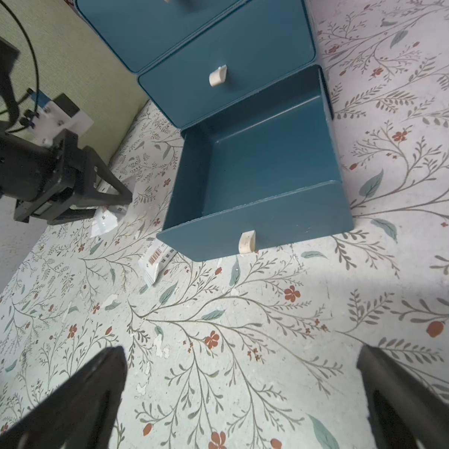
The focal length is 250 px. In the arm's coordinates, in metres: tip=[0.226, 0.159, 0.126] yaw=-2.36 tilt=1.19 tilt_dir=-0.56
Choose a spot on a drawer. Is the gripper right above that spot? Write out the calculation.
Drawer: at (260, 41)
Going straight down, the gripper lands at: (328, 395)
Error right in the picture ≈ 0.021 m (as if seen from straight overhead; perspective puts the point's pixel left of the landing spot)
Error up in the picture ≈ 0.257 m
Picture right, in the arm's axes = (cos(yaw), sin(yaw)) = (cos(-2.36), sin(-2.36)) = (-0.710, -0.704)
Picture up, in the arm's axes = (-sin(yaw), cos(yaw)) = (0.704, -0.710)
Move = error right * picture right + error up * picture up = 0.021 * (-0.710, -0.704) + 0.257 * (0.704, -0.710) = (0.166, -0.197) m
Target = tip + move = (0.226, 0.159) + (0.166, -0.197) = (0.392, -0.038) m
Length of the move = sqrt(0.166^2 + (-0.197)^2) = 0.258 m
Lined up (within 0.02 m)? 0.258 >= 0.02, so no
